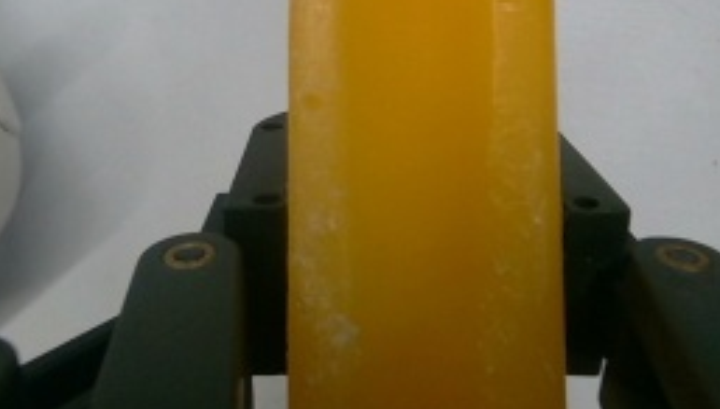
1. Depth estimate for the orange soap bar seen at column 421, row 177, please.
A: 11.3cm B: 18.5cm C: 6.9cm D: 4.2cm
C: 6.9cm
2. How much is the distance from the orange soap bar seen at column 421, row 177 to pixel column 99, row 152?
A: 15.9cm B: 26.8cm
A: 15.9cm
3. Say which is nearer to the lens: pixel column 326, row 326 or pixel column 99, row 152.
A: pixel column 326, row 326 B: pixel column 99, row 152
A: pixel column 326, row 326
